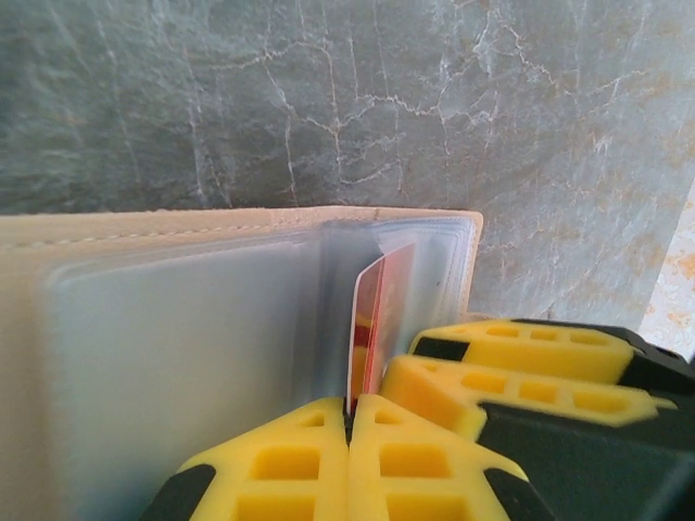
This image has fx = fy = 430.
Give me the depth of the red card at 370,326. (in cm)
~11.8 centimetres
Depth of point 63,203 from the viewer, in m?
~0.067 metres
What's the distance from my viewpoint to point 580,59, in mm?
~183 millimetres
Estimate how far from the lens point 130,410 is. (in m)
~0.079 metres
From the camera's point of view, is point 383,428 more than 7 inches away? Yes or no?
no
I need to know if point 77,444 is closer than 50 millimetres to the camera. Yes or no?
no
